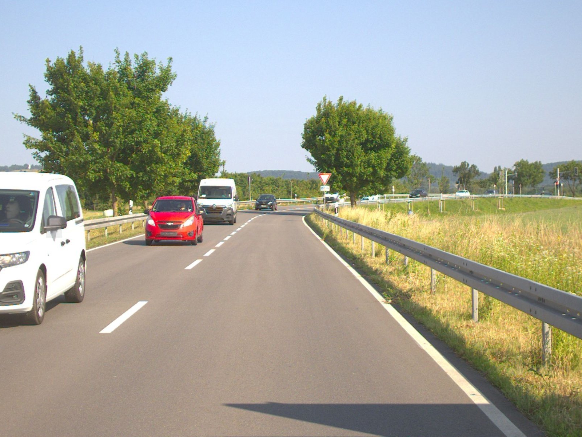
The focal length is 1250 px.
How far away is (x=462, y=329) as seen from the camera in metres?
13.7

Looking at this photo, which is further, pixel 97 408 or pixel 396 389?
pixel 396 389

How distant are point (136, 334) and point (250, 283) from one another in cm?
794

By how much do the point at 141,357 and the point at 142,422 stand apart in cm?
330

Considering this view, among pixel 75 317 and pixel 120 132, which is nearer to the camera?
pixel 75 317

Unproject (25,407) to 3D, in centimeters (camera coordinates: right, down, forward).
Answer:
(-194, 137, 909)

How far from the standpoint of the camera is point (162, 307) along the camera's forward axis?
16797 millimetres

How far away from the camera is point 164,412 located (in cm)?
876

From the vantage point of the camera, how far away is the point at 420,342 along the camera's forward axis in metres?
13.0

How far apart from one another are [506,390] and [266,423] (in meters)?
2.36

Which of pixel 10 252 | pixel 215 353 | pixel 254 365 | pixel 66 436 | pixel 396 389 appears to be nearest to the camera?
pixel 66 436

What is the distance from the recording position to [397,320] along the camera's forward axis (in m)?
15.4

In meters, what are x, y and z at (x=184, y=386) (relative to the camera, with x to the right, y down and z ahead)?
(-0.86, 1.34, 10.03)

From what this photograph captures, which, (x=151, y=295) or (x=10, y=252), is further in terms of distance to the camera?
(x=151, y=295)

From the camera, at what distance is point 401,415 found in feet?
28.8

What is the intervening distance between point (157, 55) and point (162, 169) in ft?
22.3

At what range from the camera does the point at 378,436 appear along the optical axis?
793 centimetres

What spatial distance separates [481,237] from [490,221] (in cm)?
215

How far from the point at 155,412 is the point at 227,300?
30.7 ft

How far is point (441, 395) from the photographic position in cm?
961

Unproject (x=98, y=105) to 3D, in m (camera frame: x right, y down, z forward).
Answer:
(-10.41, -6.10, 67.51)

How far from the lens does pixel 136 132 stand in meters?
68.7

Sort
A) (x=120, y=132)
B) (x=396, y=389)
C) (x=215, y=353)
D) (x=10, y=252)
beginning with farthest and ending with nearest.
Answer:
(x=120, y=132) → (x=10, y=252) → (x=215, y=353) → (x=396, y=389)
